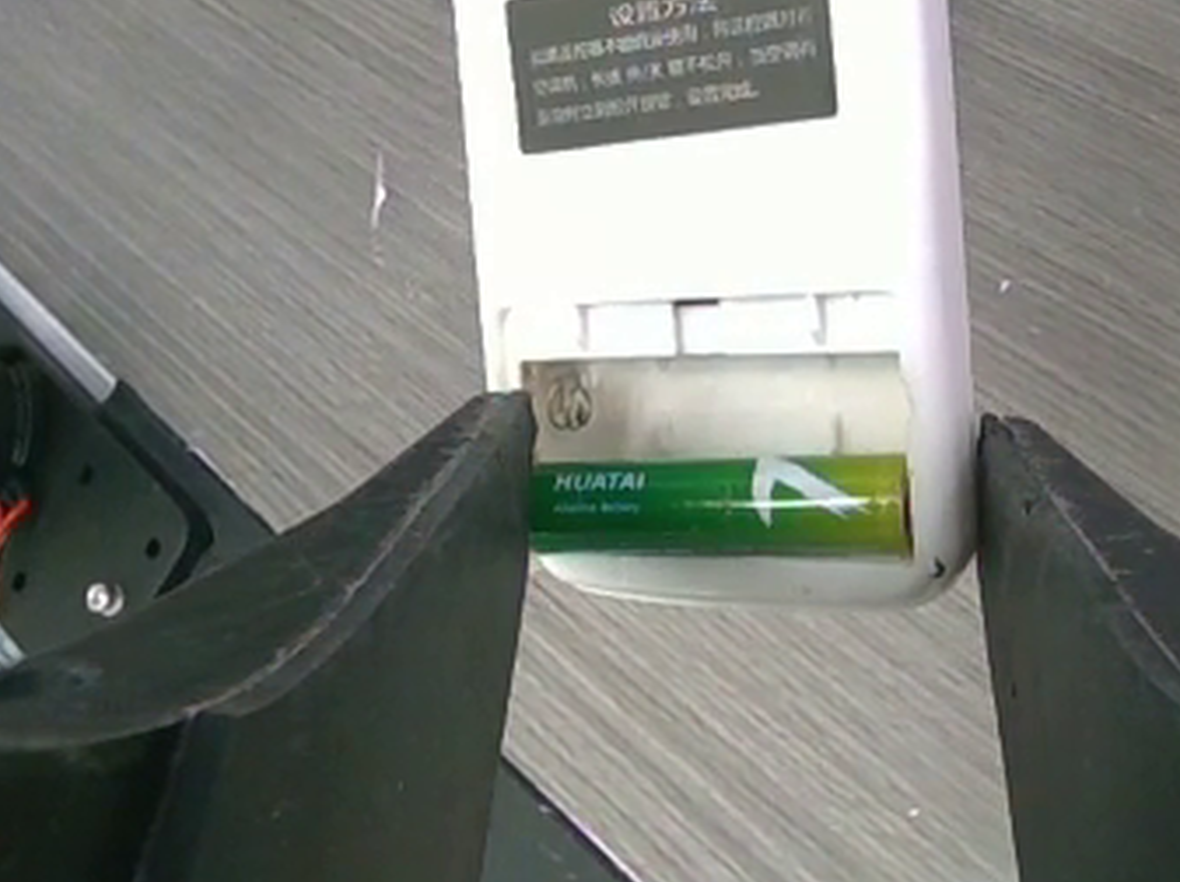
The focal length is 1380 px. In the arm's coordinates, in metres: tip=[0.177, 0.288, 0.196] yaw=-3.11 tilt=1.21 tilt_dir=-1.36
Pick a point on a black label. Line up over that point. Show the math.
Black label: pixel (716, 47)
Where the gripper would land: (753, 440)
Offset right in the picture ≈ 0.006 m (as if seen from straight overhead; perspective puts the point's pixel left of the landing spot)
Offset up in the picture ≈ 0.035 m
Picture right, in the arm's axes = (cos(yaw), sin(yaw)) = (cos(-3.11), sin(-3.11)) = (-1.000, -0.032)
Picture up, in the arm's axes = (-sin(yaw), cos(yaw)) = (0.032, -1.000)
Move = offset right × picture right + offset up × picture up = 0.006 × (-1.000, -0.032) + 0.035 × (0.032, -1.000) = (-0.005, -0.035) m
New position = tip + move = (0.177, 0.288) + (-0.005, -0.035) = (0.172, 0.253) m
Distance to move = √((-0.005)² + (-0.035)²) = 0.035 m
Already lined up (within 0.02 m)? 0.035 ≥ 0.02, so no
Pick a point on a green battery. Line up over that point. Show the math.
Green battery: pixel (709, 505)
Where the gripper would land: (753, 440)
Offset right in the picture ≈ -0.001 m
Offset up in the picture ≈ -0.008 m
Picture right, in the arm's axes = (cos(yaw), sin(yaw)) = (cos(-3.11), sin(-3.11)) = (-1.000, -0.032)
Picture up, in the arm's axes = (-sin(yaw), cos(yaw)) = (0.032, -1.000)
Move = offset right × picture right + offset up × picture up = -0.001 × (-1.000, -0.032) + (-0.008) × (0.032, -1.000) = (0.001, 0.008) m
New position = tip + move = (0.177, 0.288) + (0.001, 0.008) = (0.178, 0.296) m
Distance to move = √(0.001² + 0.008²) = 0.008 m
Already lined up (within 0.02 m)? 0.008 < 0.02, so yes
